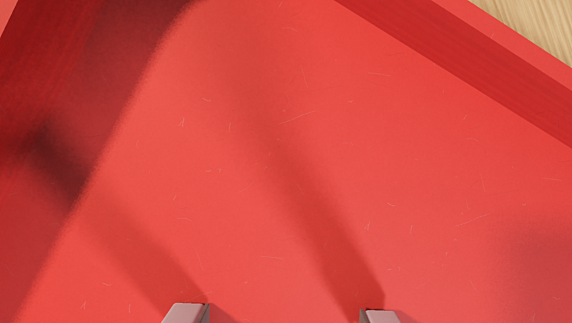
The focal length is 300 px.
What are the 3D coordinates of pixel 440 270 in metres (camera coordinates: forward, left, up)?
(0.110, -0.057, -0.040)

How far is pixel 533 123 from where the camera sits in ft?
0.344

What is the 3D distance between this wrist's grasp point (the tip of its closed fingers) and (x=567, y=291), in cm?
10.7

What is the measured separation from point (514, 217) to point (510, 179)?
0.55 inches

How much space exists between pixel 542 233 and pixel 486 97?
0.055 metres

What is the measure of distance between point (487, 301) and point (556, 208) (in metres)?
0.042

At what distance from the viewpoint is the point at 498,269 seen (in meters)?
0.111

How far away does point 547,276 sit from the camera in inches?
4.42

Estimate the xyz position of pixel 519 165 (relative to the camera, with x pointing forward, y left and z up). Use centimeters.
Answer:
(10.7, -8.3, -0.1)

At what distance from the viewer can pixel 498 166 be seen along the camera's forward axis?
10.7cm

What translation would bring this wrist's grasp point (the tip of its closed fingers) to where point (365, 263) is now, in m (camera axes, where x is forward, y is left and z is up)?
(0.002, -0.029, 0.020)

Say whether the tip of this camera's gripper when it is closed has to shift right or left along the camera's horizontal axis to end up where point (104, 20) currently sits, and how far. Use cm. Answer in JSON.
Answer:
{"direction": "left", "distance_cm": 5.8}

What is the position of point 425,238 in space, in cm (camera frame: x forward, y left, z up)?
(10.9, -5.0, -2.8)

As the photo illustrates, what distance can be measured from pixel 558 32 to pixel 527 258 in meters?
0.082

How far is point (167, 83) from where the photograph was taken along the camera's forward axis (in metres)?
0.100

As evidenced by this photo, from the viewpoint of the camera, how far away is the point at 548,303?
113 millimetres

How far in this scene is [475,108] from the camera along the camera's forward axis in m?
0.105

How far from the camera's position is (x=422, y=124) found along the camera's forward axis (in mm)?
104

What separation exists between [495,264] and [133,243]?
130 millimetres

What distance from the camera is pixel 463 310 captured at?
0.368 feet

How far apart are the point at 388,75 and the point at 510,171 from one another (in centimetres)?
5.6
